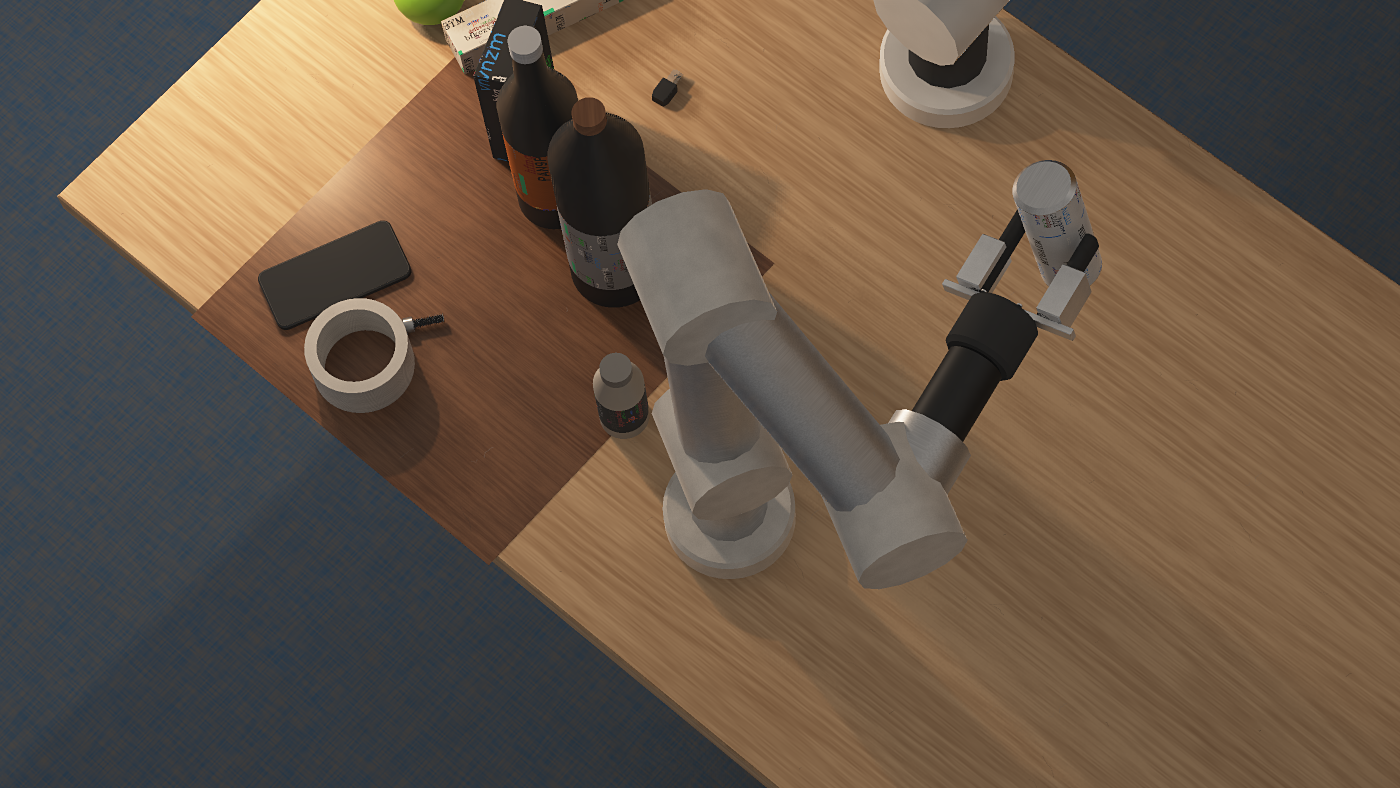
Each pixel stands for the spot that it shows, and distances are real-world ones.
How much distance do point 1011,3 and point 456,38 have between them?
112.1 centimetres

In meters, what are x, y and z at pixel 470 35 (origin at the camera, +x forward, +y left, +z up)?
(2.947, 0.229, 0.358)

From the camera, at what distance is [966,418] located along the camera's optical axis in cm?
238.4

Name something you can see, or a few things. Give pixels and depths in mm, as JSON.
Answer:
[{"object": "plug", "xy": [667, 88], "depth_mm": 2941}]

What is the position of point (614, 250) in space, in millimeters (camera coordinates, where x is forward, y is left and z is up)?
(2749, 80, 134)

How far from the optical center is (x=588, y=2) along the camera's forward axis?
9.742 feet

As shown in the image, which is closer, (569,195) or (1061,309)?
(1061,309)

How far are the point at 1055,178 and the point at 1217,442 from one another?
0.478 metres

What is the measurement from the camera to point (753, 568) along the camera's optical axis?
272.6cm

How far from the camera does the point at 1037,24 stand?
3833mm

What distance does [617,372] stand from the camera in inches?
106.69

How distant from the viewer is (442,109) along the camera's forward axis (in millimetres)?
2960

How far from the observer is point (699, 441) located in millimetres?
2510

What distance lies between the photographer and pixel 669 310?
224.3 centimetres

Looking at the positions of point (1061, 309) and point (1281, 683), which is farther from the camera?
point (1281, 683)

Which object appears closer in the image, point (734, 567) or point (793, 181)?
point (734, 567)

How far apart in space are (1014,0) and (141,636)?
1383 mm

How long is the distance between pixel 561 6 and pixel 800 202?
31.6cm
